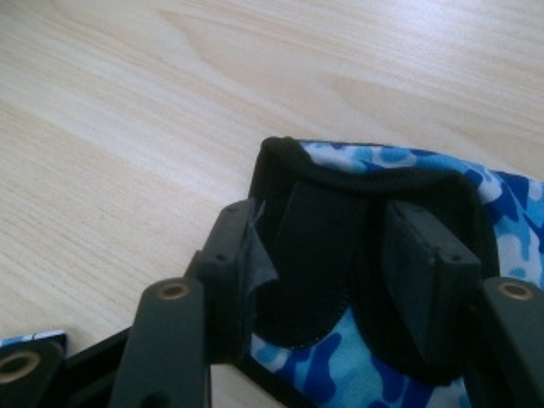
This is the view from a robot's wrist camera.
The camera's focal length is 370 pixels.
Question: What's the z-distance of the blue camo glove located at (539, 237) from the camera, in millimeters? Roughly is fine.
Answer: Roughly 98 mm

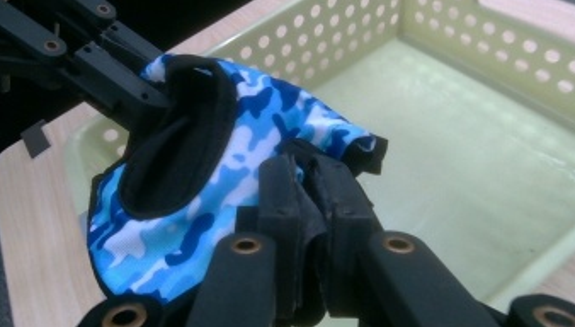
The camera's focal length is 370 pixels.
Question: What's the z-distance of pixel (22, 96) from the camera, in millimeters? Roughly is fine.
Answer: Roughly 1042 mm

